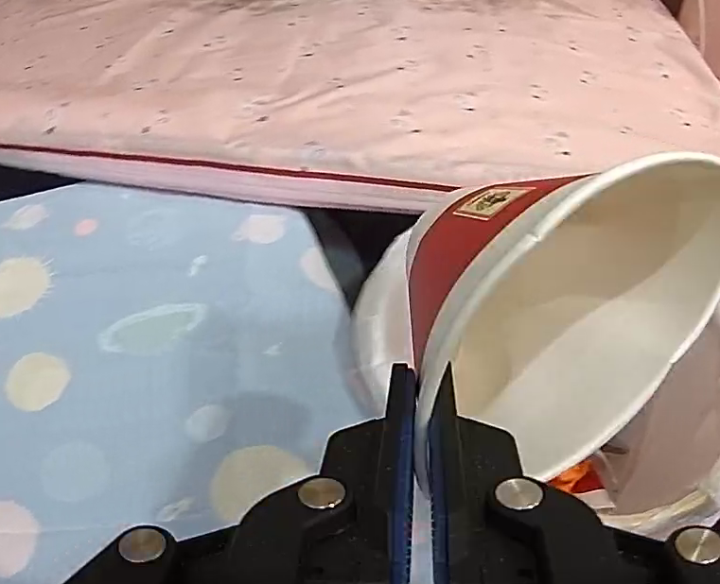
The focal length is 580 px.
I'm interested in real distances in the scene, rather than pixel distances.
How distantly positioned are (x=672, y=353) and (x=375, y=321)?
0.657 ft

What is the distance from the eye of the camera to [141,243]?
1.342 ft

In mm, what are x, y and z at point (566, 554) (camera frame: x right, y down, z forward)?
(26, 35, 67)

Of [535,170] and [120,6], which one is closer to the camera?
[535,170]

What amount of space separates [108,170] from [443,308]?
418 mm

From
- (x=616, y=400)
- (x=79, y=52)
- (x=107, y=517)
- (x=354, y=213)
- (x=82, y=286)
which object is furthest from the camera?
(x=79, y=52)

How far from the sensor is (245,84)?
507mm

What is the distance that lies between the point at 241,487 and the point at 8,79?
1.760 ft

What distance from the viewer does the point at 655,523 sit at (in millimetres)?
239

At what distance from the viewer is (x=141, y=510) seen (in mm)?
269

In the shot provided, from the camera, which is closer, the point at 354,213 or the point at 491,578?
the point at 491,578

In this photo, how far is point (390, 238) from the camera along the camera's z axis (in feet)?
1.462

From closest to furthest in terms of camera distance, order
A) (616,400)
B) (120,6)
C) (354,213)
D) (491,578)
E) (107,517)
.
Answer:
(491,578) → (616,400) → (107,517) → (354,213) → (120,6)

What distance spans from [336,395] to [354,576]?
9.76 inches

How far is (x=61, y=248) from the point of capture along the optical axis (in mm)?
404

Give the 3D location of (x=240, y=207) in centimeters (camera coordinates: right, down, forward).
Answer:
(-9.2, -6.3, 43.7)

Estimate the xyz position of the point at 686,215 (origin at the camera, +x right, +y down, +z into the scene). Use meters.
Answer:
(0.077, -0.017, 0.122)

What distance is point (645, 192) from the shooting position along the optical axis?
11.8 centimetres

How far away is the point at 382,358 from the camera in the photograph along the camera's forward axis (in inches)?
12.04

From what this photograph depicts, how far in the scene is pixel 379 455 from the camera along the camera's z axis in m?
0.094

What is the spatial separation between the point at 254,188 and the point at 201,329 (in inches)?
5.07

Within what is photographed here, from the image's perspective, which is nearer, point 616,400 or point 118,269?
point 616,400

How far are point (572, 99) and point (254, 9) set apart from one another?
0.400 meters
